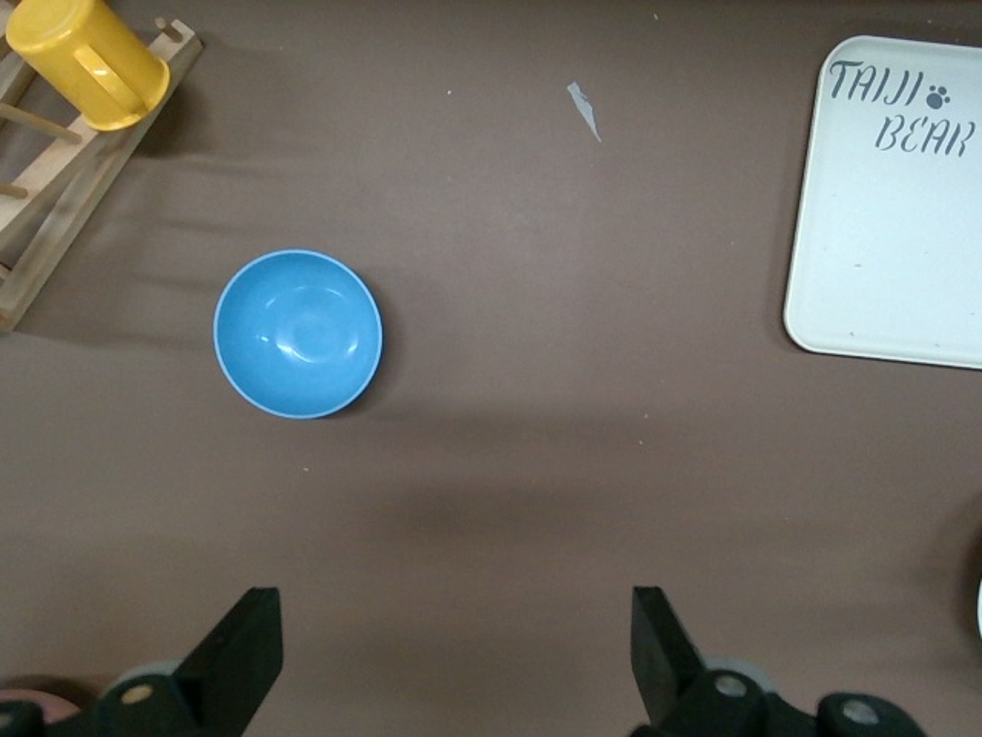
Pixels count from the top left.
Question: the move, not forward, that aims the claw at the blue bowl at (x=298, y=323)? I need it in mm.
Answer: I'd say 159 millimeters to the left and 76 millimeters up.

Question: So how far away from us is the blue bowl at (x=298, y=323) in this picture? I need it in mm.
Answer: It's roughly 508 millimeters from the lens.

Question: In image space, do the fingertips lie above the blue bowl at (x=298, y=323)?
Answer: No.

